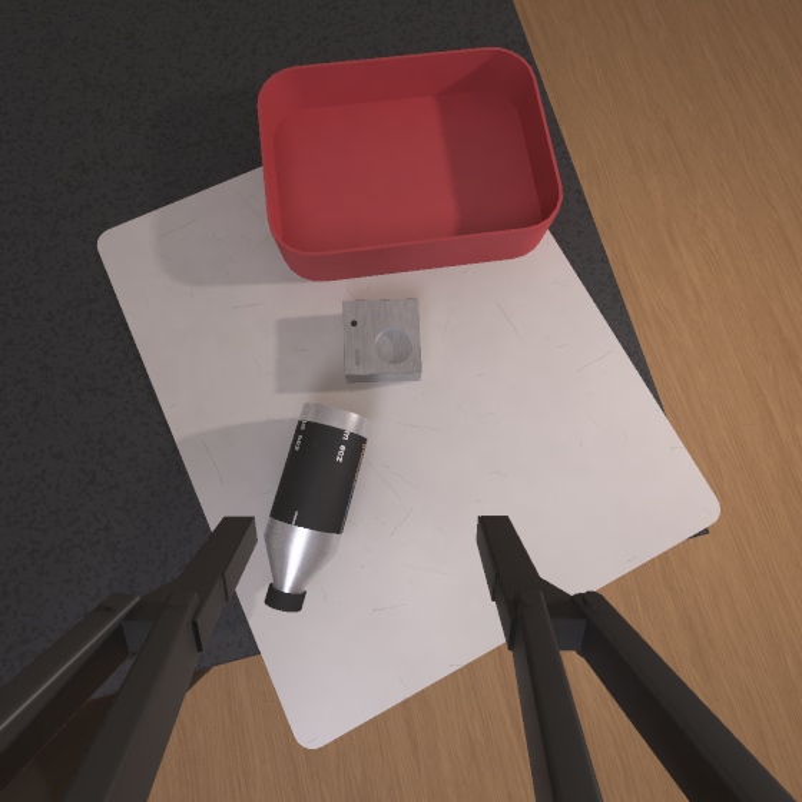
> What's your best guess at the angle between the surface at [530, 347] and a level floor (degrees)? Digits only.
0
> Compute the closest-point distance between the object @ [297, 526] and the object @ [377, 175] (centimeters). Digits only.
13.2
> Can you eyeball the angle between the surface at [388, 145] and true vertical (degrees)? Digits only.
90
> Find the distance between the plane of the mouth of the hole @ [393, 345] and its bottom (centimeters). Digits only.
0.8
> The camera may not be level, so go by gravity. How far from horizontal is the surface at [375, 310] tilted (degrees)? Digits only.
0
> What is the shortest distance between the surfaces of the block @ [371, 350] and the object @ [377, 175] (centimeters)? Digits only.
3.6
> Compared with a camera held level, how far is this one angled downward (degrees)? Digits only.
78
